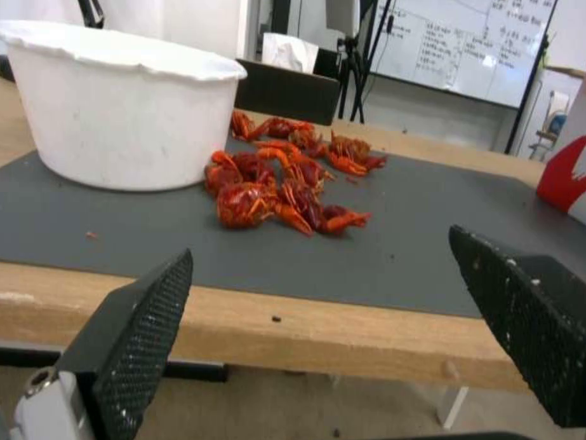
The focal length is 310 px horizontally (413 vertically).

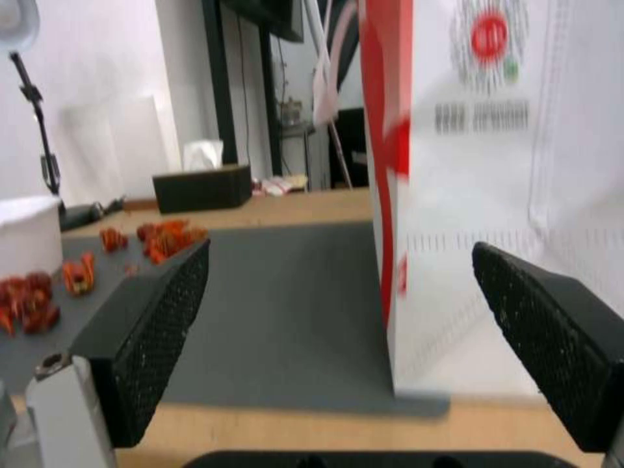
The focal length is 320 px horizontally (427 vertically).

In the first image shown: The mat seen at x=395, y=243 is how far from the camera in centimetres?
30.1cm
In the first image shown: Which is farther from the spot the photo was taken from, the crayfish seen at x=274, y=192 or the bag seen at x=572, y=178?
the bag
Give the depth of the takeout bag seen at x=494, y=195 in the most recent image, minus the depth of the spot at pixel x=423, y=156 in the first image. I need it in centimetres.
-44.9cm
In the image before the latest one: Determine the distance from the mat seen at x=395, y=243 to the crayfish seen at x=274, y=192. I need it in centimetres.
12.3cm
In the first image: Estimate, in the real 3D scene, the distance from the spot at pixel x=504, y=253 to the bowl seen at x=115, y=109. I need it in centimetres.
27.0cm
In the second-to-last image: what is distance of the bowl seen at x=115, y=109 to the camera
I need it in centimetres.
24.9cm
